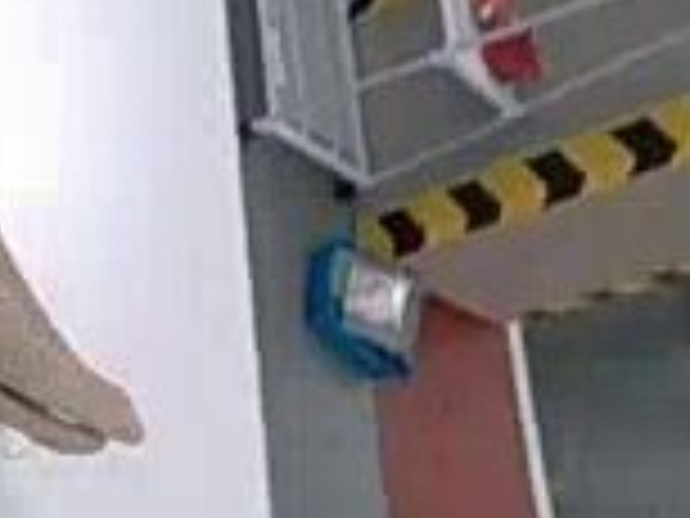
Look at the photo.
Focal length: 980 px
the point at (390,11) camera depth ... 248 centimeters
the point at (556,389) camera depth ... 339 centimeters
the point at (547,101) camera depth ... 209 centimeters
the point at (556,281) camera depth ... 266 centimeters
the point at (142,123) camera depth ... 47 centimeters
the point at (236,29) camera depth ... 224 centimeters
